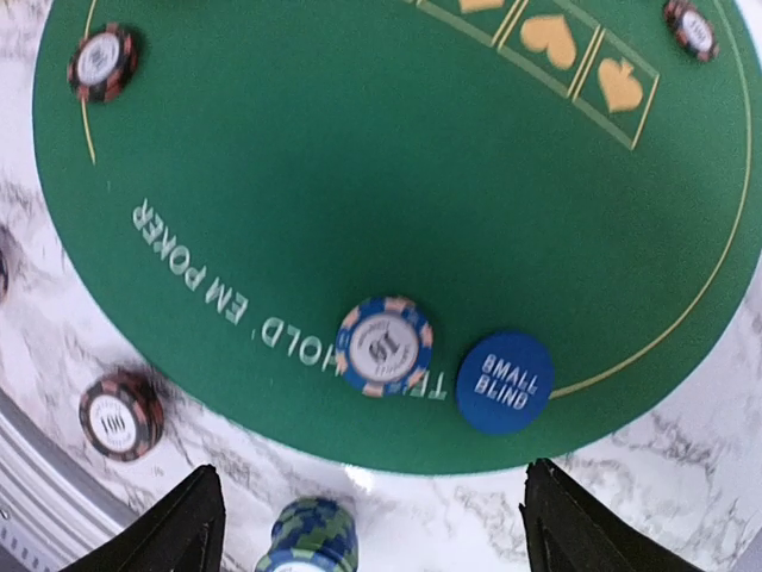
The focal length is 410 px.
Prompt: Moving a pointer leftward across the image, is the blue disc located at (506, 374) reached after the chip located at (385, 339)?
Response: No

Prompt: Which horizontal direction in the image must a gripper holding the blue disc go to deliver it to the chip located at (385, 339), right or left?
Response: Left

